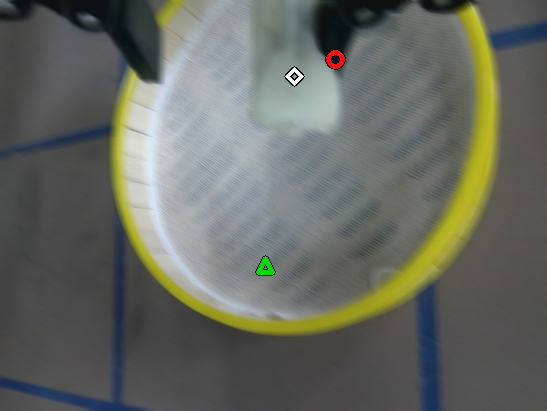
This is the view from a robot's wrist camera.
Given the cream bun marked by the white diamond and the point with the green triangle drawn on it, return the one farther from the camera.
The point with the green triangle drawn on it
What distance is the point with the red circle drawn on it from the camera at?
~135 millimeters
